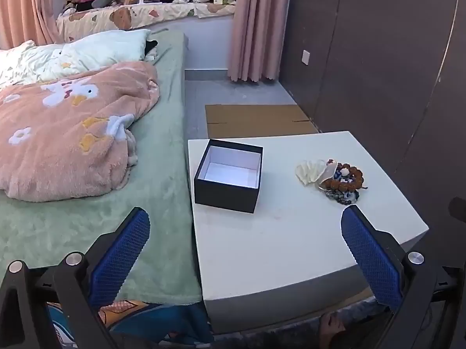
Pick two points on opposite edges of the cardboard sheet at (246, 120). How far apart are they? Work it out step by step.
Physical span ≈ 68.8 cm
Edges: (206, 122), (307, 117)
Span in the image = √((307 - 206)² + (122 - 117)²) = 101 px
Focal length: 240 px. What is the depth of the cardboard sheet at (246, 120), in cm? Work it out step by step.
Distance from the camera = focal length × physical span / span in the image = 240 × 68.8 / 101 = 163.5 cm
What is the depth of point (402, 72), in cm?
79.2
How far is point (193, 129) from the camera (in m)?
1.408
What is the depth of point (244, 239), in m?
0.360
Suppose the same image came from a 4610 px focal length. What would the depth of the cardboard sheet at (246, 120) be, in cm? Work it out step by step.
Distance from the camera = focal length × physical span / span in the image = 4610 × 68.8 / 101 = 3140.3 cm
